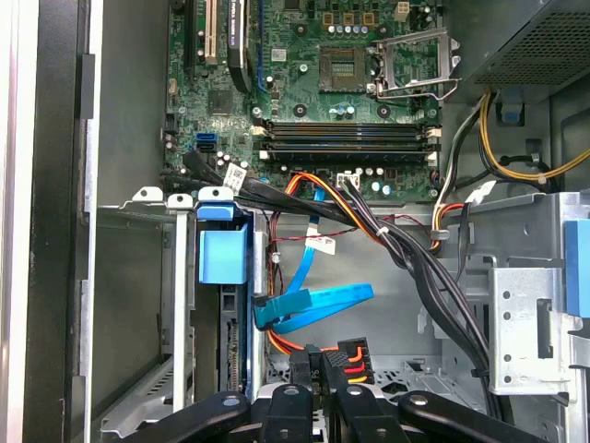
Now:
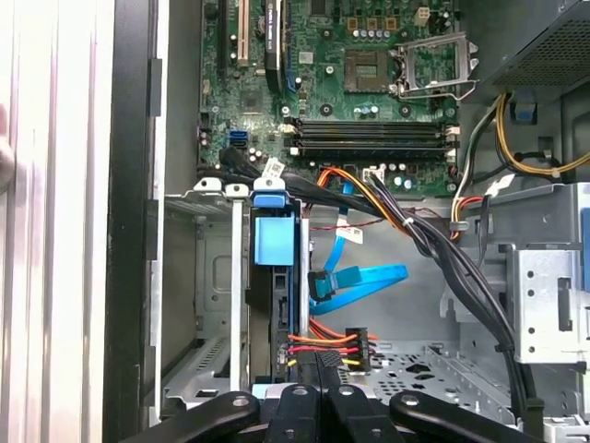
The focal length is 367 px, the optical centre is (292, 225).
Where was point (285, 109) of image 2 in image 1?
[256, 109]
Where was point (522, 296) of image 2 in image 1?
[497, 319]
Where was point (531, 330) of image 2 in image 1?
[507, 358]
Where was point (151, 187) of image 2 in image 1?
[82, 198]
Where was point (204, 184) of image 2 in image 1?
[144, 194]
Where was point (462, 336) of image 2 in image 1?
[444, 351]
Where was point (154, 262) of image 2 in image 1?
[85, 282]
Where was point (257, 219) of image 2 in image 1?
[202, 232]
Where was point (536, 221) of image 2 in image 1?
[518, 232]
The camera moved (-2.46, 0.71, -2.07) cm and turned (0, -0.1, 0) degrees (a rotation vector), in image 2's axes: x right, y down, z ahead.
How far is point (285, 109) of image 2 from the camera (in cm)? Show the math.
Match in image 1: (256, 109)
Lens distortion: small
Corrected for the turn = (256, 109) rotated by (0, 0.1, 0) degrees = (257, 109)
Shift in x = 257 - 285 = -28 px
Pixels from centre = 257 - 292 = -35 px
Depth = (focal length * move right - pixels from centre * move ahead) / shift = (367 * (-2.46) - (-35) * (-2.07)) / (-28) = (-902.82 - 72.45) / (-28) = -975.27 / (-28) = 34.8 cm
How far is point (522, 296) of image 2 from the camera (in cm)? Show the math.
Match in image 1: (497, 319)
Lens distortion: small
Corrected for the turn = (497, 319) rotated by (0, 0.1, 0) degrees = (498, 319)
Shift in x = 498 - 522 = -24 px
Pixels from centre = 498 - 292 = 206 px
Depth = (focal length * move right - pixels from centre * move ahead) / shift = (367 * (-2.46) - 206 * (-2.07)) / (-24) = (-902.82 - (-426.42)) / (-24) = -476.4 / (-24) = 19.8 cm
